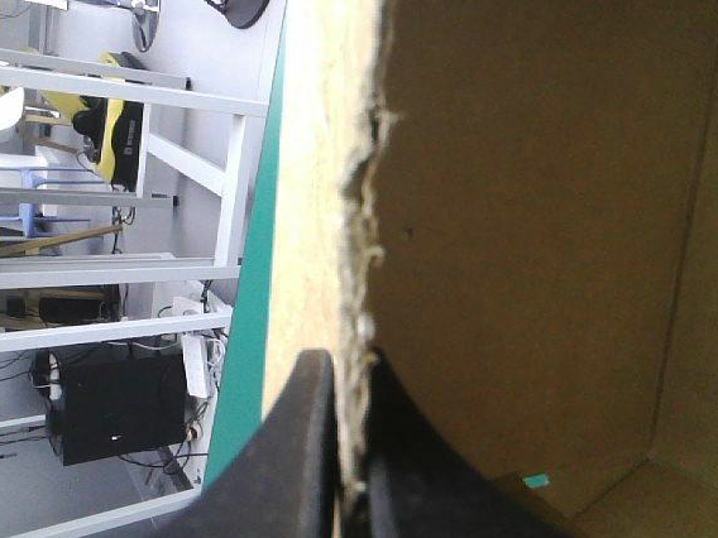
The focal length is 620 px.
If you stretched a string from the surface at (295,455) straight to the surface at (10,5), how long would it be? 4.6 m.
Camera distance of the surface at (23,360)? 3.0 m.
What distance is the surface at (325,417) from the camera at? 0.1 m.
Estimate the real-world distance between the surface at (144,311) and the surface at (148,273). 1.1 m.
